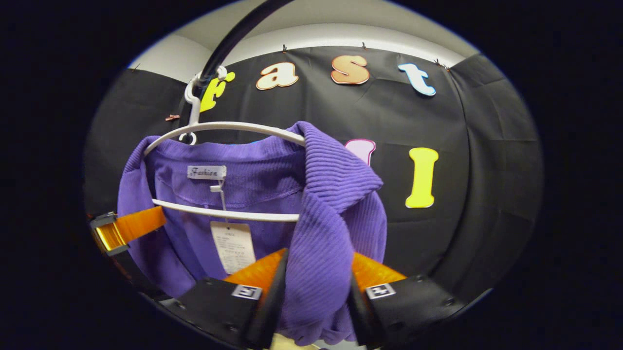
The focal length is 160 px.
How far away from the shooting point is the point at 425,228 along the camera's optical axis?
1.667 feet

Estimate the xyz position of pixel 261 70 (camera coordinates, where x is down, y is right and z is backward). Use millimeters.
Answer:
(-694, -288, -630)

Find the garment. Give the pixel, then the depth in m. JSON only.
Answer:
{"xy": [321, 214], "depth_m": 0.089}

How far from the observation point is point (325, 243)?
0.276ft

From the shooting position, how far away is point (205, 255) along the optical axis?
13.7 cm

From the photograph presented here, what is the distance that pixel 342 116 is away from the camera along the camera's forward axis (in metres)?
0.577

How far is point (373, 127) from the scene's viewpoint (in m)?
0.555

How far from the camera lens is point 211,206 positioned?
0.134m

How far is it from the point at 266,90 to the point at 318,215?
30.94 inches

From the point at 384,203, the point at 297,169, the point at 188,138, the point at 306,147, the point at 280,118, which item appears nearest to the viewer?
the point at 306,147

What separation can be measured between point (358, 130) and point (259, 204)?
546mm

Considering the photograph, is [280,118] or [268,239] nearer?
[268,239]

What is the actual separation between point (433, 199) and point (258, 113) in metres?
0.891

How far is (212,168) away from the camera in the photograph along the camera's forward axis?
0.129 meters

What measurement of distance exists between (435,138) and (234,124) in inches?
29.03

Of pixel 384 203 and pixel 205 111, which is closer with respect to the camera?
pixel 384 203

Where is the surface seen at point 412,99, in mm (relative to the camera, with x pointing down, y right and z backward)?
(-424, 469, -518)

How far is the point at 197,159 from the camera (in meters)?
0.131

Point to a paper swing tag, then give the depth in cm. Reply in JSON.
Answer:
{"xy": [233, 247], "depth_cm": 13.7}
